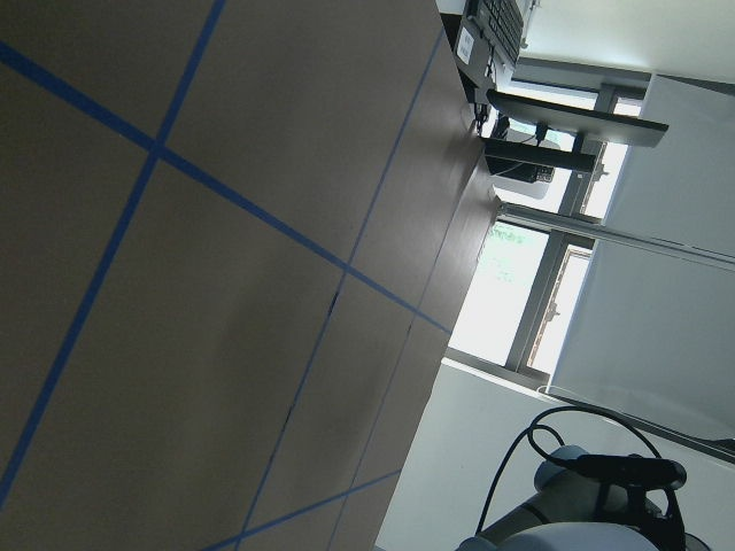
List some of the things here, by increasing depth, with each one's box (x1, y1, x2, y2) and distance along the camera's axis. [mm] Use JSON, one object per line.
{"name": "black computer monitor", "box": [487, 90, 668, 147], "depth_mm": 991}
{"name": "black computer monitor", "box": [485, 139, 596, 172], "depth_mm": 1204}

